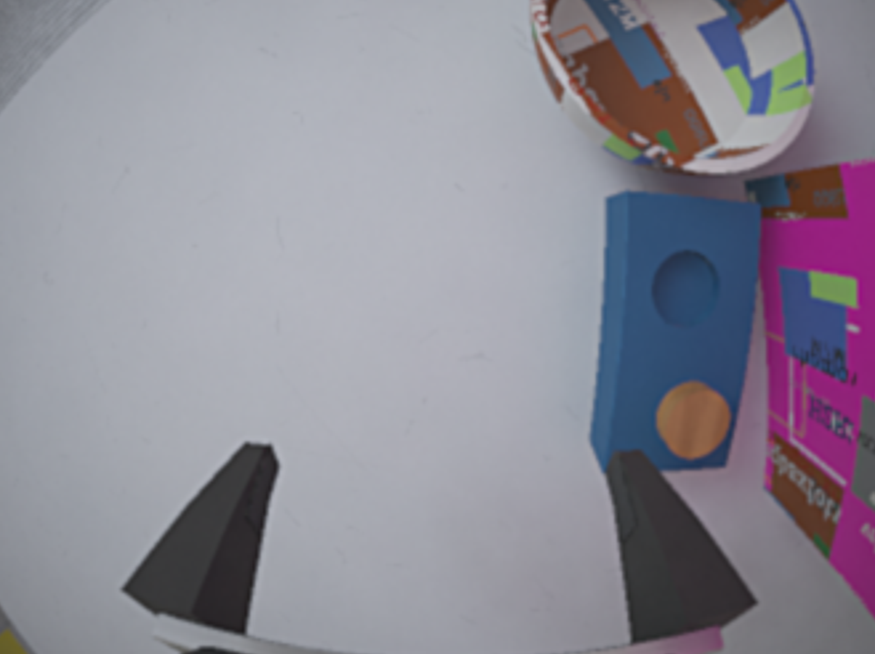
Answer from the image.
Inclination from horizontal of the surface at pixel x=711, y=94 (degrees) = 0
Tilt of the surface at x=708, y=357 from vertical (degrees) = 90
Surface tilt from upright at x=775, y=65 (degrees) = 8
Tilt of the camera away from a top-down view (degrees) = 14
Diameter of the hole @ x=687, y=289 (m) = 0.023
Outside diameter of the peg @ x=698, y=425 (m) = 0.022
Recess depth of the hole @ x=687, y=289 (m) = 0.005
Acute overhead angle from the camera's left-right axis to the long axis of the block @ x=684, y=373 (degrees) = 90
